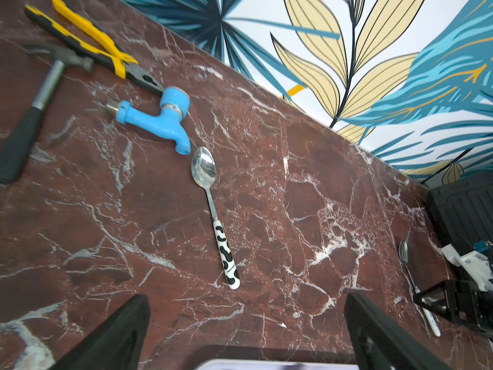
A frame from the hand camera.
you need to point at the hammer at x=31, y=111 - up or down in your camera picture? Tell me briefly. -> That's a move up.
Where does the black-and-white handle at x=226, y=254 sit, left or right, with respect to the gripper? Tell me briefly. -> Should be left.
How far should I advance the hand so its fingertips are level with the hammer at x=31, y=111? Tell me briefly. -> 0.167 m.
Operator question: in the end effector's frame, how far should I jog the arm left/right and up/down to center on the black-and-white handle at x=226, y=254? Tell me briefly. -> Shift 0.026 m to the left and 0.106 m down.
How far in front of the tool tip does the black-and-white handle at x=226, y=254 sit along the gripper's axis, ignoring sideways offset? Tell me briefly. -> 0.135 m along the approach axis.
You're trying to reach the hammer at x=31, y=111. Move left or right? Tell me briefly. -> Easy: left.
